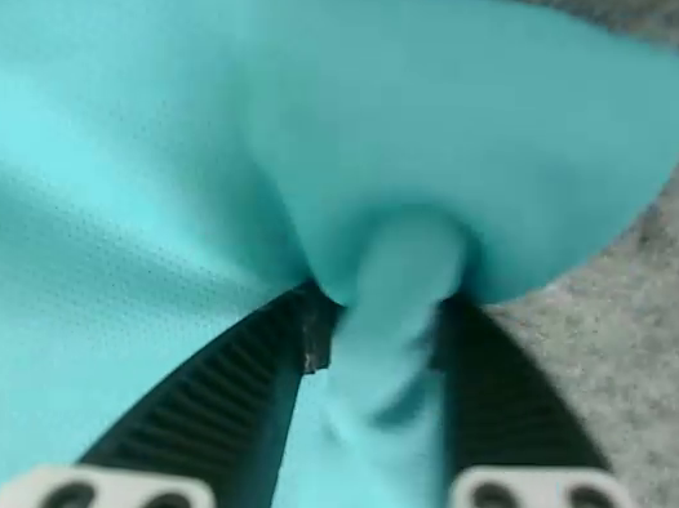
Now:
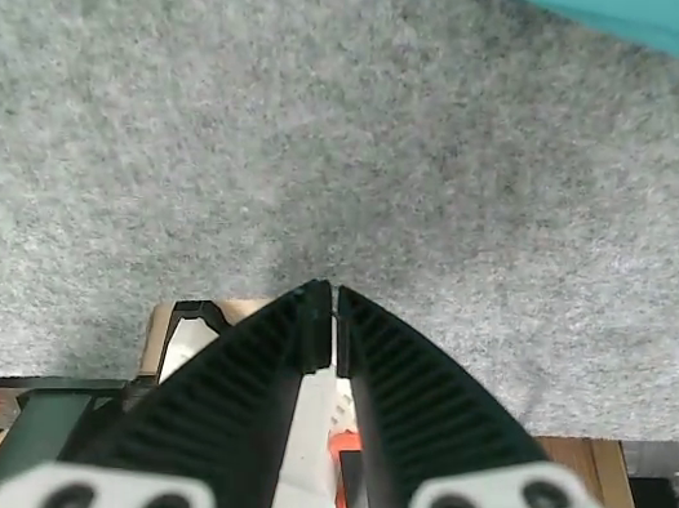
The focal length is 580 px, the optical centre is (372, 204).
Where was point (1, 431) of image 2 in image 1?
out of view
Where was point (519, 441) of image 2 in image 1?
on the gripper
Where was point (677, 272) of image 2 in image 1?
out of view
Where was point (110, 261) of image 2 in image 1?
out of view
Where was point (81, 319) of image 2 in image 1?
out of view
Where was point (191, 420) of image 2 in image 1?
on the gripper
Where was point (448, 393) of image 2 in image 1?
on the gripper
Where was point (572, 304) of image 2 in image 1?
out of view
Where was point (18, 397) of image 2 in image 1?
out of view
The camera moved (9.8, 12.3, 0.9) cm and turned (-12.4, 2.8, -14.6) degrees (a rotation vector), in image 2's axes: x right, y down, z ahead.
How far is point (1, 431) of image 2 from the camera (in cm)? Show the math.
In image 1: out of view, so can't triangulate
Depth by eye ≈ 31.4 cm
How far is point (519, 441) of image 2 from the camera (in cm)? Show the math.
In image 1: it moves with the camera, so can't triangulate
Depth by eye ≈ 8.5 cm
